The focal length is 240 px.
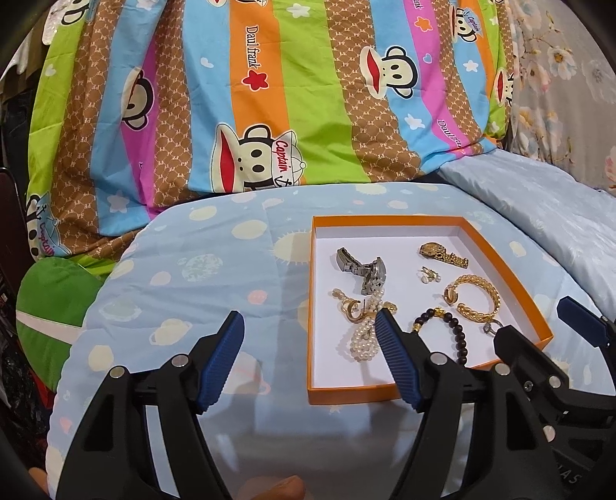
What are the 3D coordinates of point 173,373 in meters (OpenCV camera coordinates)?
(-0.044, 0.041, 0.061)

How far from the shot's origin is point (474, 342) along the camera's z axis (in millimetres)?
155

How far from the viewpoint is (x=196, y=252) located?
0.28m

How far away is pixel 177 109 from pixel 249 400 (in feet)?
2.07

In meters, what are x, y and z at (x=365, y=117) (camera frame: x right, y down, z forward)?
(0.145, -0.329, 0.515)

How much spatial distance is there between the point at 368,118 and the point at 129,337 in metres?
0.63

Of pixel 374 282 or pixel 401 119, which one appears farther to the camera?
pixel 401 119

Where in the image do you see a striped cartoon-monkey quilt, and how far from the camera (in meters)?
(269, 107), 0.480 meters

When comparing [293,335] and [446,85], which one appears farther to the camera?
[446,85]

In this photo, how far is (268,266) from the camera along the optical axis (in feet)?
0.83

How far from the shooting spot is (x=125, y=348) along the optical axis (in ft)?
0.52

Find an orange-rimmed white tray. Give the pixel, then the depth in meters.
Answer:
(389,393), 0.119 meters

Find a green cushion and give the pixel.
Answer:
(50, 303)

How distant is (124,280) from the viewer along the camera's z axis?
0.24m

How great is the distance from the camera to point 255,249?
283 millimetres

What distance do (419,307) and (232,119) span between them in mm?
502

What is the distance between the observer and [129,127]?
427 mm

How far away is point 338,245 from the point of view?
0.911ft

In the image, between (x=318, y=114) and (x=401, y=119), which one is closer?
(x=318, y=114)

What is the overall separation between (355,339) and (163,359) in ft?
0.52
